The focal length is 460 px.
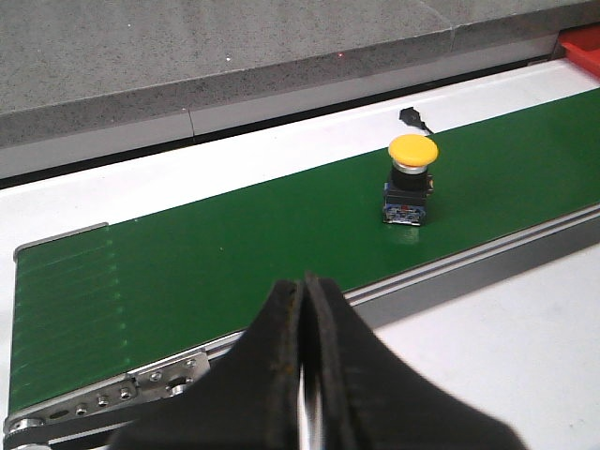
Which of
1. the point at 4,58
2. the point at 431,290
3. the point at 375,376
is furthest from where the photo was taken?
the point at 4,58

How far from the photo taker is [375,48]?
1.975 feet

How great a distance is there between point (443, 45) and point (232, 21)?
301 millimetres

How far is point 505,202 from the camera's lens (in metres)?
0.42

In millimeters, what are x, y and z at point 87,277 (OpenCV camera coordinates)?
(-173, 59, 376)

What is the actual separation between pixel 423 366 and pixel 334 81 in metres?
0.39

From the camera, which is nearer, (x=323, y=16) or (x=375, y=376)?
(x=375, y=376)

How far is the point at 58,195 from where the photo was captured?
1.797ft

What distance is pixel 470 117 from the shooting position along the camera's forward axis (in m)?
0.64

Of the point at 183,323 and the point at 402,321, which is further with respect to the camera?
the point at 402,321

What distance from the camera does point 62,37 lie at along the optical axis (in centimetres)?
63.8

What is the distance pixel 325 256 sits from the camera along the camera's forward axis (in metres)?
0.38

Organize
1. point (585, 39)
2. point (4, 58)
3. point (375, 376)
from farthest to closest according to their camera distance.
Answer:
point (585, 39) > point (4, 58) > point (375, 376)

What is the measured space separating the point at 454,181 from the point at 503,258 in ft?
0.27

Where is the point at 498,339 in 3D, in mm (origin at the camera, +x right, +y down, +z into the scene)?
(170, 116, 398)

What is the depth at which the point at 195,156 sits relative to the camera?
0.60m

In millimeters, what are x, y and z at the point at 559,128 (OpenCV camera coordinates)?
(276, -80, 496)

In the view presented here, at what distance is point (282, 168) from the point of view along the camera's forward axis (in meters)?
0.57

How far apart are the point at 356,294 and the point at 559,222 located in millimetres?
198

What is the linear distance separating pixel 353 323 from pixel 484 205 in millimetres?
359

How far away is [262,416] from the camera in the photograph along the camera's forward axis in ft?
0.20

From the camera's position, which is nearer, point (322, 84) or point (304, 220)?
point (304, 220)

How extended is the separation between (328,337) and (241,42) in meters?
0.58
